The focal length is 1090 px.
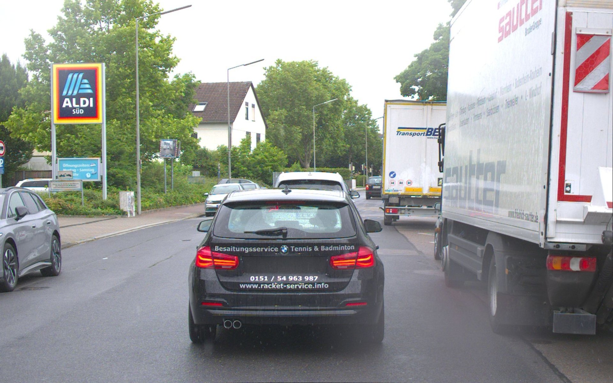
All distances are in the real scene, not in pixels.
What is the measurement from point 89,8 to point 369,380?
49.7m

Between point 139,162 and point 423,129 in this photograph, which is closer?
point 423,129

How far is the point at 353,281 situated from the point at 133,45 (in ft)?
157

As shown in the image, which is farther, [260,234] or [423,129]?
[423,129]

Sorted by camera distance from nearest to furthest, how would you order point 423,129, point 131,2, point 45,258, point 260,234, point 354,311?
point 354,311 < point 260,234 < point 45,258 < point 423,129 < point 131,2

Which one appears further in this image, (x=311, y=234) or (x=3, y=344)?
(x=3, y=344)

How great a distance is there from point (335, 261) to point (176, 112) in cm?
5543

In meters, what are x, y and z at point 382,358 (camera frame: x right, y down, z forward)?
(0.67, 1.47, 9.45)

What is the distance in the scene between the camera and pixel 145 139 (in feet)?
179

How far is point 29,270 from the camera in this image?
53.8ft

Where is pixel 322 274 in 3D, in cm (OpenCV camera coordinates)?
(15, 72, 910)

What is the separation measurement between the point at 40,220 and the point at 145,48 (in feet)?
125

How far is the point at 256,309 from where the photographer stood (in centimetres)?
909

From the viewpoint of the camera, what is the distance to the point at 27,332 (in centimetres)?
1096

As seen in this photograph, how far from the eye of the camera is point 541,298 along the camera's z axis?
10343 mm

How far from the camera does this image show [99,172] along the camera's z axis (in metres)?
45.1

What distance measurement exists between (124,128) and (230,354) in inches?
1796

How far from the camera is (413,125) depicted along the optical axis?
3233cm

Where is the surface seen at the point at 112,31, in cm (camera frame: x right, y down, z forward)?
(-976, -791, 5565)

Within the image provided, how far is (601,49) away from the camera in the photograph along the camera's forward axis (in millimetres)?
8015

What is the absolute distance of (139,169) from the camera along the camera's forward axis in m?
51.3

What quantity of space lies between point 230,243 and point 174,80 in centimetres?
4793

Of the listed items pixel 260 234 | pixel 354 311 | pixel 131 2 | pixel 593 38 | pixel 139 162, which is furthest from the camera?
pixel 131 2
